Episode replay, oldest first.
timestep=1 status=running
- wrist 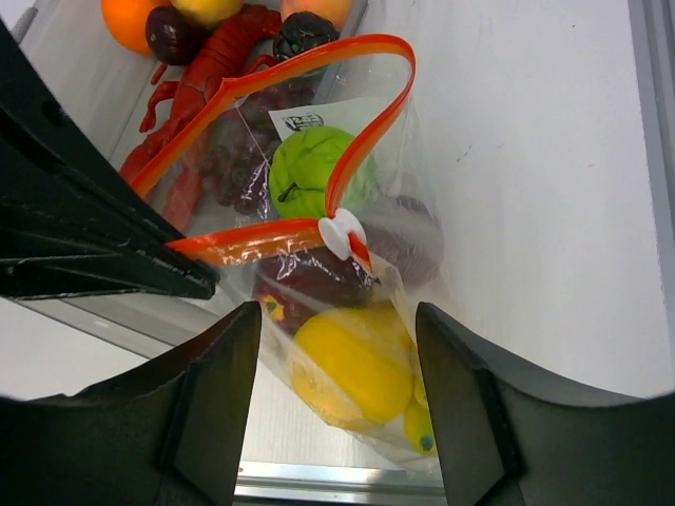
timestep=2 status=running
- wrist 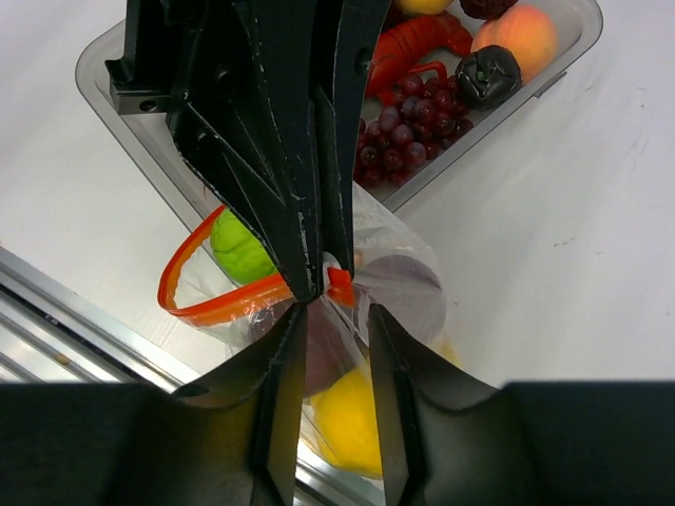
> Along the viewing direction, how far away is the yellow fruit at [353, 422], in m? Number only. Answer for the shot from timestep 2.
0.227
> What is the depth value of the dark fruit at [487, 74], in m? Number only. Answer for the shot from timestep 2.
0.363
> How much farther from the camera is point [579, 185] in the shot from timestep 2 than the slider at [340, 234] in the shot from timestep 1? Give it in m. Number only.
0.285
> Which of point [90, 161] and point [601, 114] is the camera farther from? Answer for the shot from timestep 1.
point [601, 114]
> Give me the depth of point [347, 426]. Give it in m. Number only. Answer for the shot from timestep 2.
0.228
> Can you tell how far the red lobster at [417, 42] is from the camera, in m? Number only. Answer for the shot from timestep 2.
0.427
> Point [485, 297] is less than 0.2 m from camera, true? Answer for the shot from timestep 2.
No
